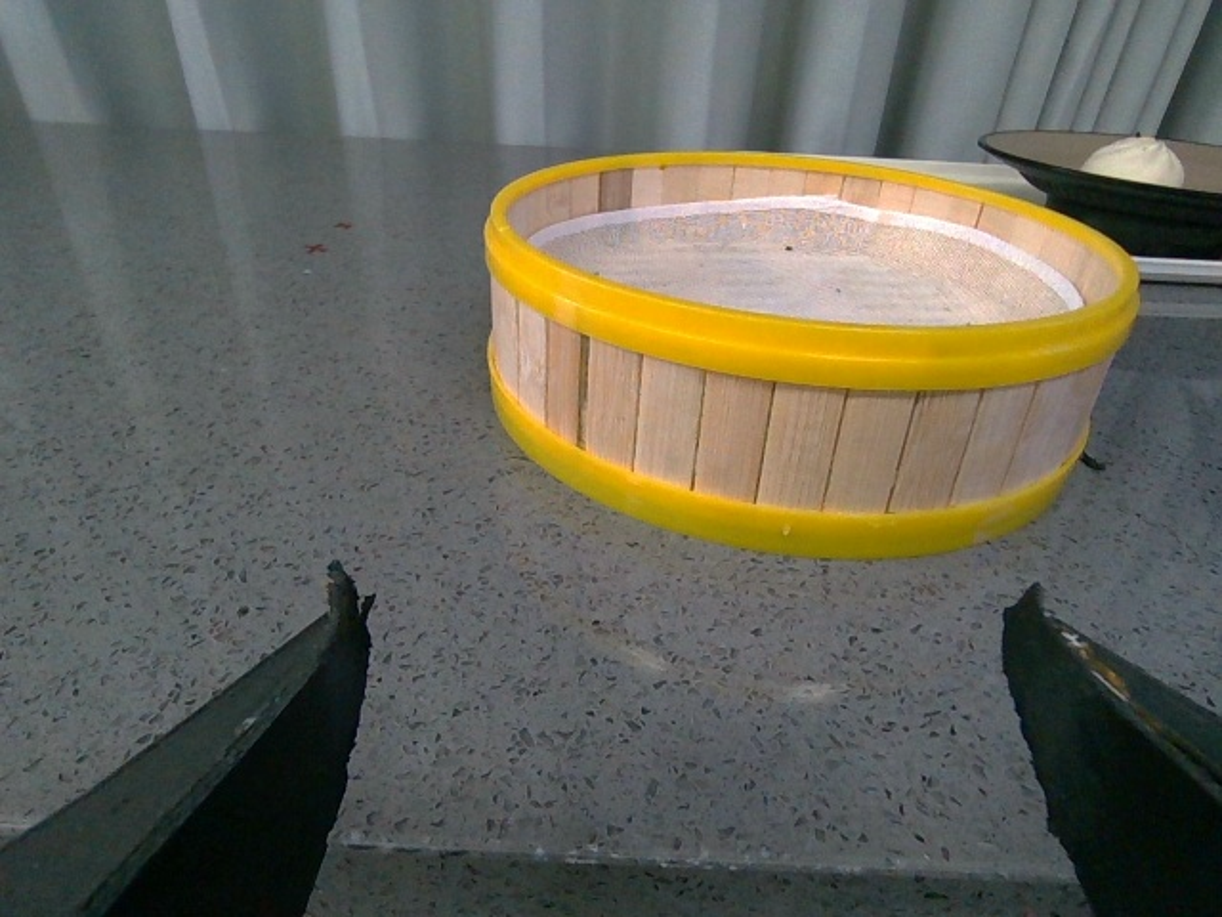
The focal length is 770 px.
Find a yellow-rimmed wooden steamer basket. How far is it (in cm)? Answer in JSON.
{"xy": [749, 428], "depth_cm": 19.7}
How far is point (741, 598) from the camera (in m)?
0.198
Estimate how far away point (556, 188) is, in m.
0.317
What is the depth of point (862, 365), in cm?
18.1
